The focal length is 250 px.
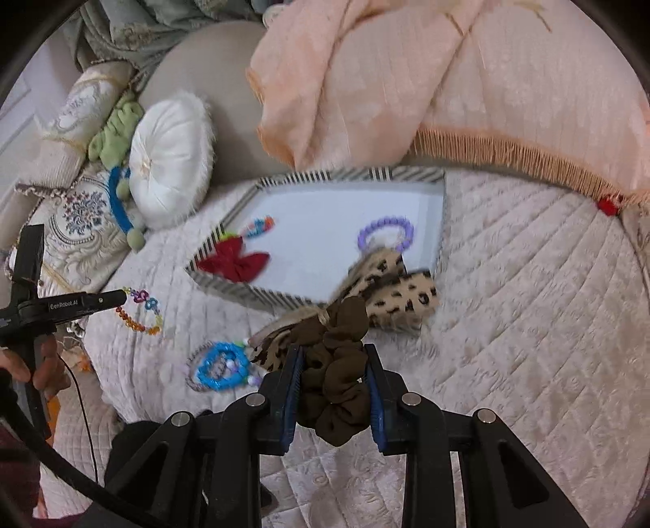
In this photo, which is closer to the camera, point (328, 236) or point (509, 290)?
point (509, 290)

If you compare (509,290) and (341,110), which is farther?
(341,110)

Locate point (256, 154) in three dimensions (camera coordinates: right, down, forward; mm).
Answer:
(-174, -330, 541)

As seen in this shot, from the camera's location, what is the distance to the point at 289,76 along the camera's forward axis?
319 millimetres

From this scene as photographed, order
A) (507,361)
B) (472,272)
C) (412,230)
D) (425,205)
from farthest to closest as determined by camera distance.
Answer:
(425,205) → (412,230) → (472,272) → (507,361)

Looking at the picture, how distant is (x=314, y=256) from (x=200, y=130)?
44.9cm

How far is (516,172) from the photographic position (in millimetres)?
290

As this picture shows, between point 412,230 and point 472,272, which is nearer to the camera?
point 472,272

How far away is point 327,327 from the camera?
12.6 centimetres

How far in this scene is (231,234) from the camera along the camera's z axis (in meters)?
0.381

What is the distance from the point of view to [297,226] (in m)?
0.356

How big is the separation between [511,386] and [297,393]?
176mm

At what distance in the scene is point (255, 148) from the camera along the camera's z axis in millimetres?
527

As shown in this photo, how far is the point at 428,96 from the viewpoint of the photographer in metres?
0.254

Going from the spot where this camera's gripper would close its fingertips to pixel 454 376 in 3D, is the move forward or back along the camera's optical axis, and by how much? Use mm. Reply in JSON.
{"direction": "forward", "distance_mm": 47}

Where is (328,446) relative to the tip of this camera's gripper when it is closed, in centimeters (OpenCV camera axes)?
(0.0, 9.0, 4.2)

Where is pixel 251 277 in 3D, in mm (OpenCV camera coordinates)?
(-97, -14, 310)

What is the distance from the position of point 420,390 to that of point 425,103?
1.185ft

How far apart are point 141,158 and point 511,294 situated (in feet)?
2.765

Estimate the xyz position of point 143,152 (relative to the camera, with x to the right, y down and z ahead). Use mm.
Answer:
(-505, -371, 473)

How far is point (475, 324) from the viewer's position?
0.642ft

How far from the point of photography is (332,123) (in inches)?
15.00

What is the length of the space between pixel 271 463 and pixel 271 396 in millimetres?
147

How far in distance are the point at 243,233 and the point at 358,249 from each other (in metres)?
0.195

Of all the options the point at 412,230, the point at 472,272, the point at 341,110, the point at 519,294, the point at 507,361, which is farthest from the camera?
the point at 341,110

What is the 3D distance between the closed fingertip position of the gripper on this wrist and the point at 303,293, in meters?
0.154

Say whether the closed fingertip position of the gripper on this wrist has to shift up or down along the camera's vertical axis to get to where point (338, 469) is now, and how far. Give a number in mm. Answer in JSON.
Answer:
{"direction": "down", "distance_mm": 104}
